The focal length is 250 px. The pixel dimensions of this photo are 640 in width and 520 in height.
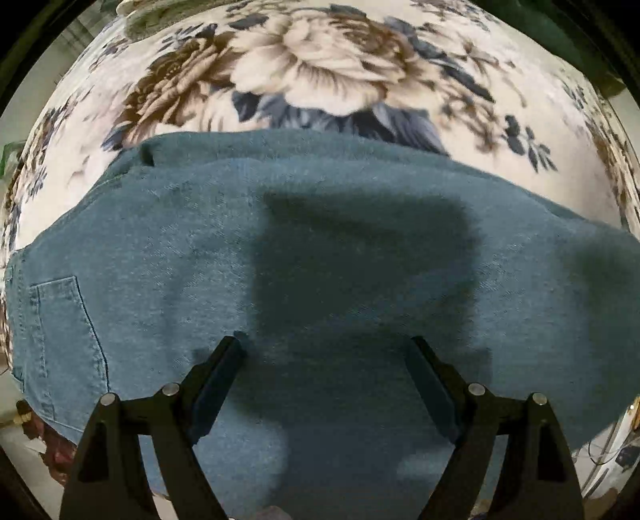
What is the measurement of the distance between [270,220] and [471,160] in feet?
0.470

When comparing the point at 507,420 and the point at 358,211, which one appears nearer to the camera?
the point at 507,420

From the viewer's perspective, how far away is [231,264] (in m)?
0.121

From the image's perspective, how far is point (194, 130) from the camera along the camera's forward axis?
0.496 feet

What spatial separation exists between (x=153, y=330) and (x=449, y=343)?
6.61 inches

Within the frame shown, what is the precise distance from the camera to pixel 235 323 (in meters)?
0.118

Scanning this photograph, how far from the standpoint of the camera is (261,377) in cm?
11.5

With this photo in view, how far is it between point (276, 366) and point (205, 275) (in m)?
0.060

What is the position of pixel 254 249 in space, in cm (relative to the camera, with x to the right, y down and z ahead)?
(-3.5, -1.1, 12.2)

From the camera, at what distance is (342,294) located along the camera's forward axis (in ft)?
0.389

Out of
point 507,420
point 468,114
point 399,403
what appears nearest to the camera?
point 507,420

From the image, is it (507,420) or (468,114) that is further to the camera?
(468,114)

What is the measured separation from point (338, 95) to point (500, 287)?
17.1 cm

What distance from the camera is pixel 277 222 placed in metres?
0.123

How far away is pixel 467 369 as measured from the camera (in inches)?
4.40

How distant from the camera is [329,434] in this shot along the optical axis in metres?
0.111

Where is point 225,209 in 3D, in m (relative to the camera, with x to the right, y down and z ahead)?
(-0.053, -0.034, 0.124)
